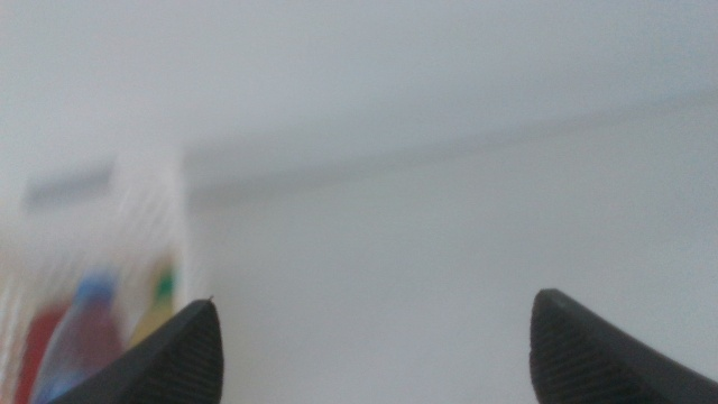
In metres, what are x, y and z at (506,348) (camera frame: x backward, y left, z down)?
(-0.471, -0.136, 0.135)

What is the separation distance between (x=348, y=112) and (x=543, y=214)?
246mm

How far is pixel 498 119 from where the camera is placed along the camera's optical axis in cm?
59.3

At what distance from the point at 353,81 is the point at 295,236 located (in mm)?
188

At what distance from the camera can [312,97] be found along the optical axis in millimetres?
510

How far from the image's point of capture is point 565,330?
99 mm

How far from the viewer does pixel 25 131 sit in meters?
0.46

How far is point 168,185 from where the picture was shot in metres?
0.46

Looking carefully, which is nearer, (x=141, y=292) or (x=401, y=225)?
(x=141, y=292)

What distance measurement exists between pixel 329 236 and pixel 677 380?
0.51m

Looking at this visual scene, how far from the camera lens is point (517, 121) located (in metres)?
0.60

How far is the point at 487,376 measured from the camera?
45.4 cm

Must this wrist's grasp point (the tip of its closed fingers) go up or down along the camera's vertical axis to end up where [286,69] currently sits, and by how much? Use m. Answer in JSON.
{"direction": "up", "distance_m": 0.157}

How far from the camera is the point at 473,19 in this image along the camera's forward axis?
19.30 inches

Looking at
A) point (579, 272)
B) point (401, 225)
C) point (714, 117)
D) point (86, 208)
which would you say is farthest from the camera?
point (714, 117)

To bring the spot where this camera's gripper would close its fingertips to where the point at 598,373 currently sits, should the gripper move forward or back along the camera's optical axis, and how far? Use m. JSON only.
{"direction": "back", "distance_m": 0.031}

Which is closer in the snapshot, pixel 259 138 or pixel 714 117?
pixel 259 138

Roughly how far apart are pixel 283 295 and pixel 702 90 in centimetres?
56.4

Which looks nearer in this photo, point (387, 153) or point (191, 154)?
point (191, 154)

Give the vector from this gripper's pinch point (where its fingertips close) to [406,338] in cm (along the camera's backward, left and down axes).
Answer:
(-36.5, -4.2, 9.8)

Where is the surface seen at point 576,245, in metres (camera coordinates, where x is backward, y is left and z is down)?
(-0.541, -0.230, 0.045)

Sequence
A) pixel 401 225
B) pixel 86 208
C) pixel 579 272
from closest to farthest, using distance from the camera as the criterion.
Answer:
pixel 86 208, pixel 579 272, pixel 401 225

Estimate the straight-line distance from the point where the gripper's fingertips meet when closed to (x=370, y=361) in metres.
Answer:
0.37

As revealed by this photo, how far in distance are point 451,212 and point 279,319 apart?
227 mm

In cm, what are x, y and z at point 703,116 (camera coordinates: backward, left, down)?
(-65.5, -44.4, -11.1)

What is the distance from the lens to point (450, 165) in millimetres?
633

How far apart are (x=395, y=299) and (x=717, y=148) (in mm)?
440
